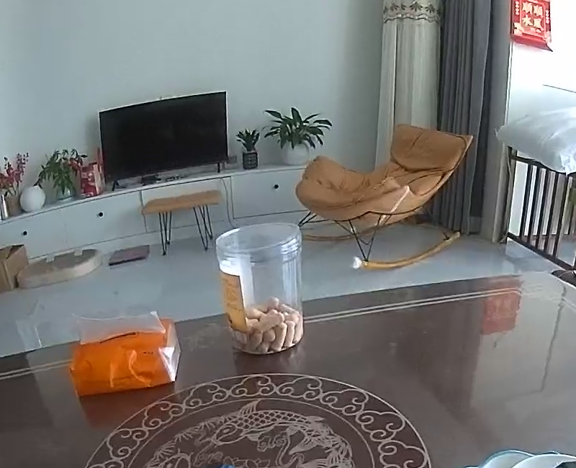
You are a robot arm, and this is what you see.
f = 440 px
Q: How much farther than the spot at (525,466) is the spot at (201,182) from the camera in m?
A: 2.62
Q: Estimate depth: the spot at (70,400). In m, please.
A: 0.52
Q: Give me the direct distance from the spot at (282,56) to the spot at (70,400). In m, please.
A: 2.82
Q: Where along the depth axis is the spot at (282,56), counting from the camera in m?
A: 2.93
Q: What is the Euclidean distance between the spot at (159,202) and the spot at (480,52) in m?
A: 2.13
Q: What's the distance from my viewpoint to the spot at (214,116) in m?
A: 2.92
